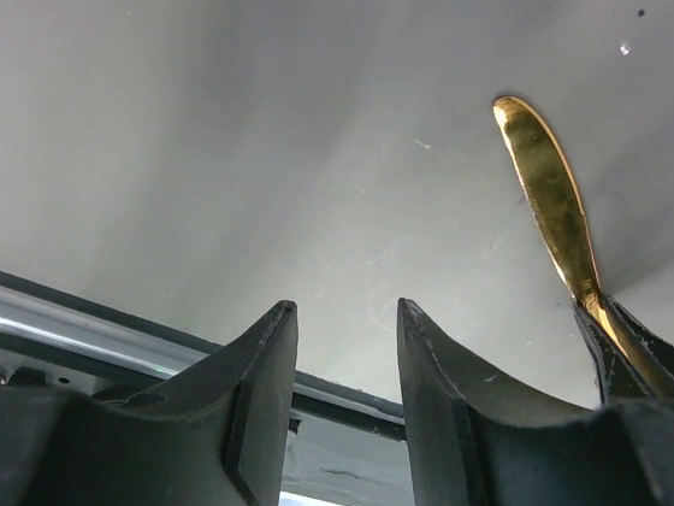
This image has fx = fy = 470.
how far is it the surface at <307, 10> to the surface at <639, 186> approx. 151 millimetres
how far is it the surface at <190, 240> to the surface at <146, 177> approx. 36 millimetres
how far is it the surface at <637, 66> to the surface at <68, 477> approx. 194 millimetres
At what distance from the camera does the surface at <307, 10> appear? approx. 150 millimetres
Guess how far the surface at <639, 186> is from the lens. approx. 193 millimetres
Quick one: the surface at <146, 177> or the surface at <53, 327>, which is farther out from the camera? the surface at <53, 327>
Is the surface at <190, 240> located more distant from the camera compared to the surface at <68, 477>? yes
